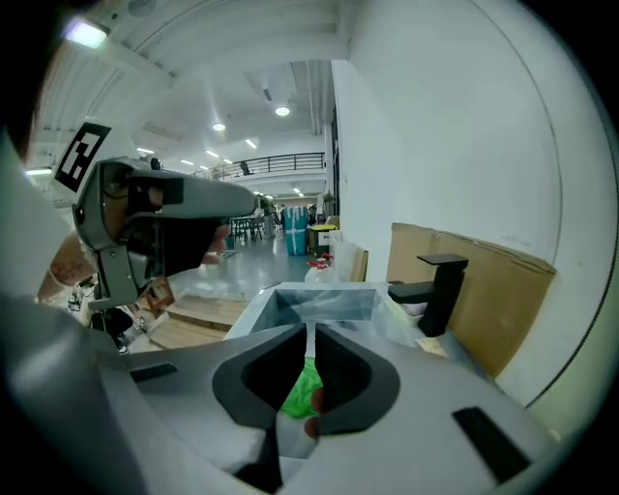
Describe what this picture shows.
A fisheye view from a gripper shows its dark jaws near something bright green over a pale grey container, with another gripper-like device held up at the left, a cardboard sheet against a white wall at the right, and a large, brightly lit indoor space behind.
Taking the point seen at (318, 300) as the closer one, how much farther is point (290, 273)? Round it. Spell it out.
one hundred fifty-five centimetres
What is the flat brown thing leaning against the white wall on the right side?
It is a piece of cardboard.
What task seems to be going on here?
The gripper seems to be picking up or placing a bright green item in a pale grey container.
